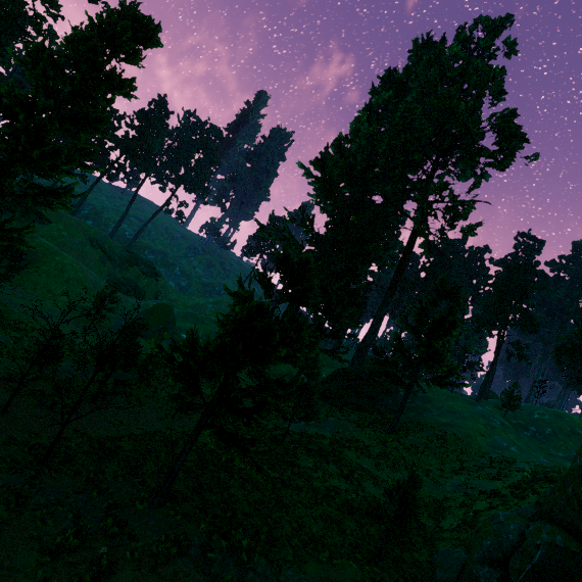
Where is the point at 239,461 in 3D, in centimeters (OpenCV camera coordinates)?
(-176, 587, 1157)

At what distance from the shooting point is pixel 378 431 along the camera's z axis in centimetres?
3003

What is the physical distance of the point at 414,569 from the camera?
13473mm

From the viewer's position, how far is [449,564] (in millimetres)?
13542

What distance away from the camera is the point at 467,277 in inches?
3046

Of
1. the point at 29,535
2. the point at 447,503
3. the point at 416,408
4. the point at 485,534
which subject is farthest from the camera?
the point at 416,408

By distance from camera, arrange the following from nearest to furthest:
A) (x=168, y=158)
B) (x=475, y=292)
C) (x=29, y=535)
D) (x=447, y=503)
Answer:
1. (x=29, y=535)
2. (x=447, y=503)
3. (x=475, y=292)
4. (x=168, y=158)

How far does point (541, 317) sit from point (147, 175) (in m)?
94.0

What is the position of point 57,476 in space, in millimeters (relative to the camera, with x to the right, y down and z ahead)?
(-9450, 7507, 13939)

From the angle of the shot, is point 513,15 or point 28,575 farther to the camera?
point 513,15

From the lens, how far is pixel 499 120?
1396 inches

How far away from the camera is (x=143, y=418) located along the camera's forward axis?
2426 cm

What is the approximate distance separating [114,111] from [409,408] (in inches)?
2940

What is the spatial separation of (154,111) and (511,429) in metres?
80.7

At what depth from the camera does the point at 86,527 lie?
1142 centimetres

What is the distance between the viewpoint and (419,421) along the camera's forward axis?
35.8 meters

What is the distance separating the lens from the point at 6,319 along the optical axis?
30.2 m

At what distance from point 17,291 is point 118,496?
123 ft

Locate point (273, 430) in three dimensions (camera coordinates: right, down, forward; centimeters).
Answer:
(-143, 1157, 2766)

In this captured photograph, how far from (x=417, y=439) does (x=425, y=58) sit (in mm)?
50680

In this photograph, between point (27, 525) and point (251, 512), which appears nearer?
point (27, 525)

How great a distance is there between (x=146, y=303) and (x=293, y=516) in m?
45.9

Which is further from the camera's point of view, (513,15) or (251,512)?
(513,15)
